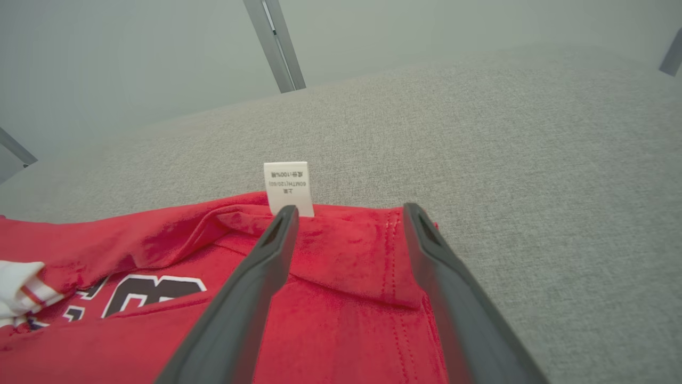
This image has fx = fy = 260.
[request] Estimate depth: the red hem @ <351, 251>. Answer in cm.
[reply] 13.3 centimeters
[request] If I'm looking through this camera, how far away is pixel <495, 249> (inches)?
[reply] 5.9 inches
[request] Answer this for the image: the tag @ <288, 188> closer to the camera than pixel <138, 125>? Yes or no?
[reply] yes
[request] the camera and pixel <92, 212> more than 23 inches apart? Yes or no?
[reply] no
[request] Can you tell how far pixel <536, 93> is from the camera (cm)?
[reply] 24.7 centimeters
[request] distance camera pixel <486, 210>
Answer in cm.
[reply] 16.7 centimeters
